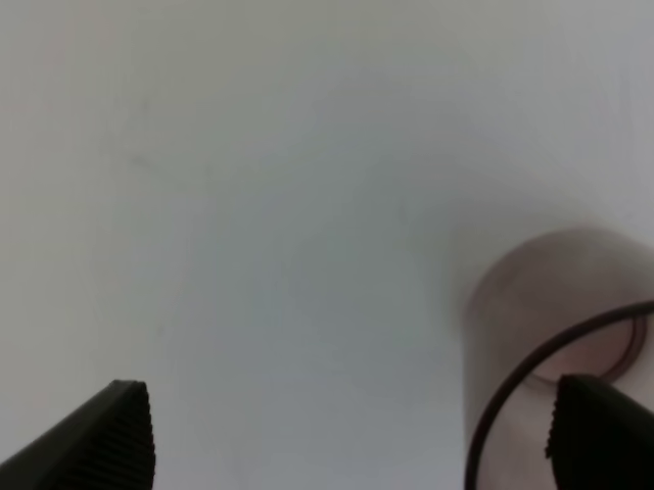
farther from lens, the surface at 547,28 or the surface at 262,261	the surface at 262,261
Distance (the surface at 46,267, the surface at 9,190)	2.9 cm
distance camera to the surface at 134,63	19.7 cm
